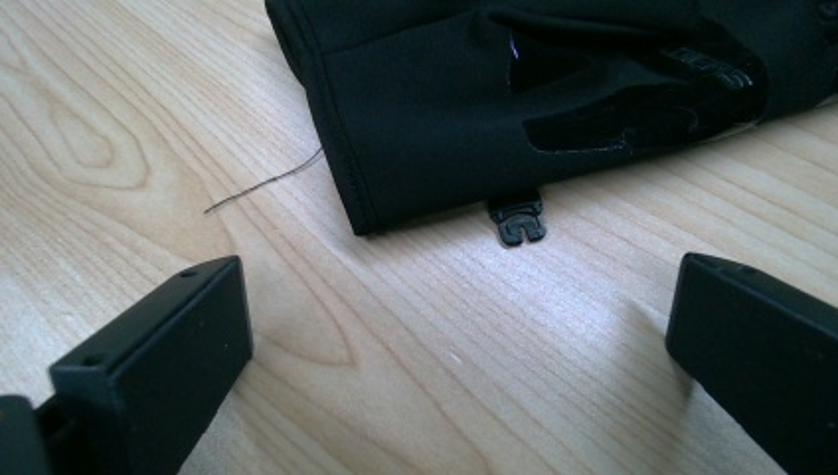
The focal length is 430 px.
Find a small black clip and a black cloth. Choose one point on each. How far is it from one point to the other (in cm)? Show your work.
Small black clip: at (516, 208), depth ≈ 10.9 cm
Black cloth: at (481, 99), depth ≈ 11.4 cm
Gap in the image plane ≈ 3.0 cm
Depth gap = 11.4 − 10.9 = 0.5 cm
Distance = √(gap in the image plane² + depth gap²) = √(3.0² + 0.5²) = 3.0 cm
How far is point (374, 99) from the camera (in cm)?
10.9
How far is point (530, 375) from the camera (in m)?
0.094
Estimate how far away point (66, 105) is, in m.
0.128
